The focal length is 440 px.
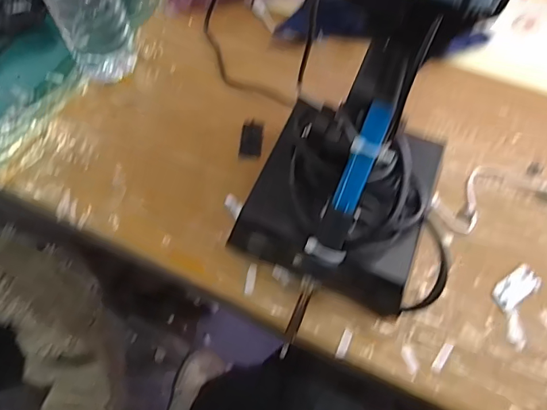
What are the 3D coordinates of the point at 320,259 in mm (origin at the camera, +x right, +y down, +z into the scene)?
(29, 34, 286)

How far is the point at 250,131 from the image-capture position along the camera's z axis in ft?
1.340

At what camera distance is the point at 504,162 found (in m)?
0.400

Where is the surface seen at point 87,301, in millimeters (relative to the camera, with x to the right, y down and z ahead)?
(-231, 118, 551)

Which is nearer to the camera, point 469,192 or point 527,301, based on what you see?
point 527,301

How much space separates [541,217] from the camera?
377mm

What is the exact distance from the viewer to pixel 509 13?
1.615 feet

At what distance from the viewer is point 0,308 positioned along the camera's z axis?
18.77 inches

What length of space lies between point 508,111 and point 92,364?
20.08 inches

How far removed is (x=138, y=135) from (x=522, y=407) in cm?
36.7

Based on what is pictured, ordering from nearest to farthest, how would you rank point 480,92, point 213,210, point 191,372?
point 213,210
point 480,92
point 191,372

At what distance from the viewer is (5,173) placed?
1.266ft

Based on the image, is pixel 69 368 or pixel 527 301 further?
pixel 69 368

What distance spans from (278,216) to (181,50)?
248 millimetres

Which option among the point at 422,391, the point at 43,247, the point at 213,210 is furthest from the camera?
the point at 43,247

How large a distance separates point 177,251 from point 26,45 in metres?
0.299

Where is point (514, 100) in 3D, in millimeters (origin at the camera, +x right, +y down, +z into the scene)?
(233, -102, 431)

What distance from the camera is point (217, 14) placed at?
19.05 inches

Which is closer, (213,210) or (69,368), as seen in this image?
(213,210)

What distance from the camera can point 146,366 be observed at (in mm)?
1058

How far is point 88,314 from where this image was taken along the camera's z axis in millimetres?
542

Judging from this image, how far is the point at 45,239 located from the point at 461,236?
48.5 centimetres

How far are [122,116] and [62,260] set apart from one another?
243 millimetres
